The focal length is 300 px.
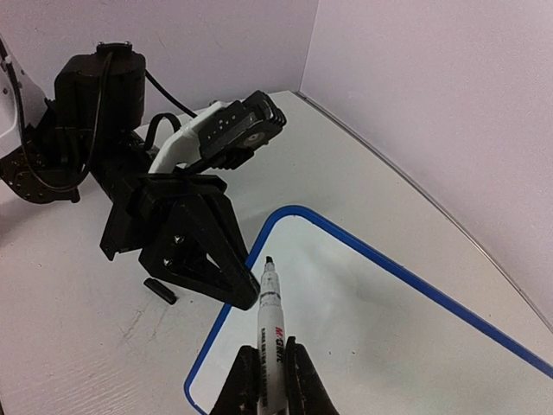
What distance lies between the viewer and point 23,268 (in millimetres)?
294

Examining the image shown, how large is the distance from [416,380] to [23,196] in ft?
1.073

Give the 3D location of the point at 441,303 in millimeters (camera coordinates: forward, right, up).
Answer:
(135, 91, -51)

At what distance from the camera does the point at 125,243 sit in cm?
18.1

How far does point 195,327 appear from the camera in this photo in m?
0.298

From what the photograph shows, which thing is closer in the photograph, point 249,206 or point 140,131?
point 249,206

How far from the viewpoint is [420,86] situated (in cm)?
46.4

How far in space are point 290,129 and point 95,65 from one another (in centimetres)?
44.4

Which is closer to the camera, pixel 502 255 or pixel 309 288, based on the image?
pixel 309 288

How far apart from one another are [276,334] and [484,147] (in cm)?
49.2

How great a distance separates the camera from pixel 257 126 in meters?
0.168

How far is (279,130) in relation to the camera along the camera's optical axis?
184mm

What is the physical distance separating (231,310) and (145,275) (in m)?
0.174

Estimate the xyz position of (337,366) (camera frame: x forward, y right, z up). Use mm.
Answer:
(167, 42, -100)

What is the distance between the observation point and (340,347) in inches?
6.52

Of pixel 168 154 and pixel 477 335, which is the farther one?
pixel 168 154

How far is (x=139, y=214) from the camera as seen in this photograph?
175 mm

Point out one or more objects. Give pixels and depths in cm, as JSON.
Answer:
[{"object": "marker", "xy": [270, 319], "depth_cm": 10.2}]
